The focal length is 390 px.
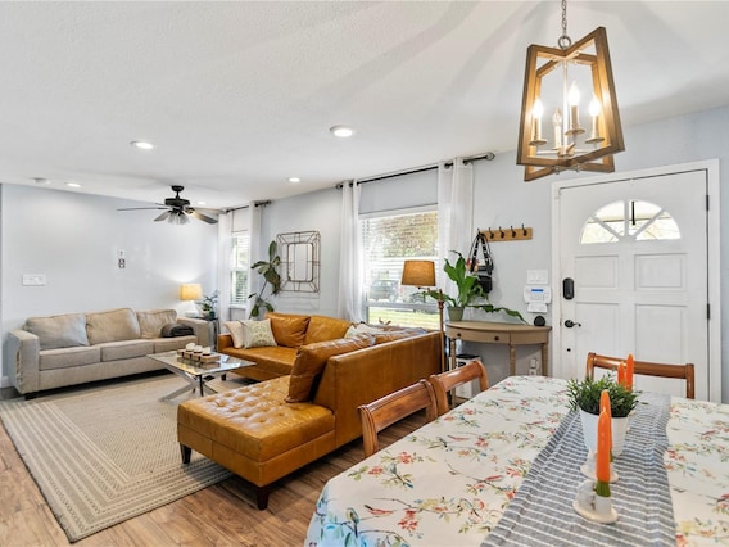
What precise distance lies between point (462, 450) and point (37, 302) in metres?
5.94

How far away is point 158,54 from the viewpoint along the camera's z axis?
209cm

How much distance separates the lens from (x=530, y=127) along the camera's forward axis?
1451 millimetres

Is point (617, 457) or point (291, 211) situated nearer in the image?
point (617, 457)

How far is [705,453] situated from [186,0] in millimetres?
2546

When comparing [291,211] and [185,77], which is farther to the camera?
[291,211]

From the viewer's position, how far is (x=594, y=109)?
4.45 ft

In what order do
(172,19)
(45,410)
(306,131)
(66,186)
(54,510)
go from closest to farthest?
(172,19) → (54,510) → (306,131) → (45,410) → (66,186)

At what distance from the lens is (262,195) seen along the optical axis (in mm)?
5810

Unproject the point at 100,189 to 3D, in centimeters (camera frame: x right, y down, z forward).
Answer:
(-358, -114, 530)

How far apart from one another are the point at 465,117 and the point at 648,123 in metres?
1.47

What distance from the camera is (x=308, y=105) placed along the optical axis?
8.99ft

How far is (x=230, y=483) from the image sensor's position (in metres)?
2.51

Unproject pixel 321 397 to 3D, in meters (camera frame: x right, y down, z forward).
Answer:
(-0.30, 0.85, 2.70)

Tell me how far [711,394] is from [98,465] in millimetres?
4352

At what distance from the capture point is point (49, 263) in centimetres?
517

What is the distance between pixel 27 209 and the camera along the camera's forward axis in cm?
502

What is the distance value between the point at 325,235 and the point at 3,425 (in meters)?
3.79

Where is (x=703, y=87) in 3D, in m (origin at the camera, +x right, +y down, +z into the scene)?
(2.16, -1.18, 2.51)

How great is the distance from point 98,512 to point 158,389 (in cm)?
259

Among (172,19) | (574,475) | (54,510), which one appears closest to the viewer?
(574,475)

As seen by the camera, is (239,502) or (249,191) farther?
(249,191)

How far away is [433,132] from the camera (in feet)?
10.8
